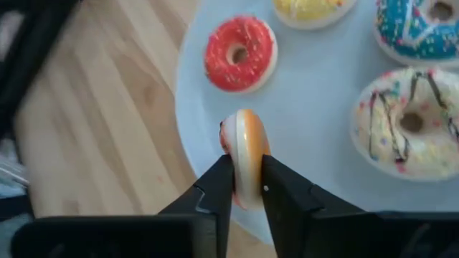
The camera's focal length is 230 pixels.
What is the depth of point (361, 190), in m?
0.118
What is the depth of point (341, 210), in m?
0.061
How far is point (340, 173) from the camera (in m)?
0.123
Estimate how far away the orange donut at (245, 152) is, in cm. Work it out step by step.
True span ≈ 4.5 cm
Edge pixels: (237, 111), (259, 209)
Span in pixels = √((259 - 237)² + (209 - 111)²) = 100 px
Depth = focal length · true span / span in pixels = 230 · 4.5 / 100 = 10.3 cm
